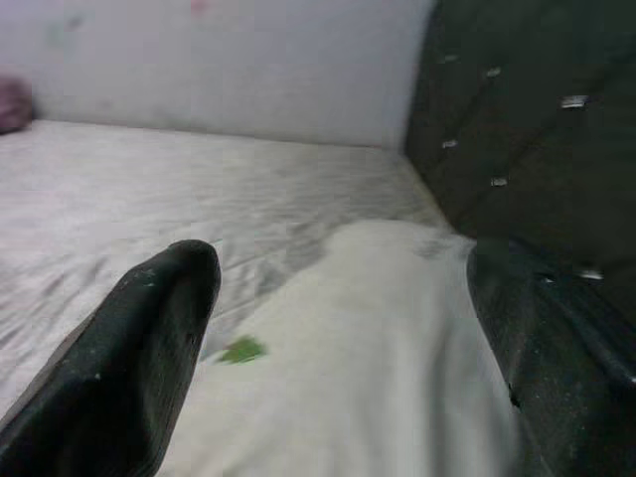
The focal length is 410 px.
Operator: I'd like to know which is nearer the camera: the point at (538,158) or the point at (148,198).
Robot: The point at (538,158)
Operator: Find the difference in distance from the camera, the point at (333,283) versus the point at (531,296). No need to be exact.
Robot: 16 inches
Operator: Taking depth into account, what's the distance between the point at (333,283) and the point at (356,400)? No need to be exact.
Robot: 6 inches
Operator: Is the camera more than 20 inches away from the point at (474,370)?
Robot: No
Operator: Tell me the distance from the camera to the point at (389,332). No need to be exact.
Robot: 15 inches
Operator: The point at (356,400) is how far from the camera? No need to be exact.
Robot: 13 inches
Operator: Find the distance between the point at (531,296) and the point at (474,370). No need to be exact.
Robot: 13 inches
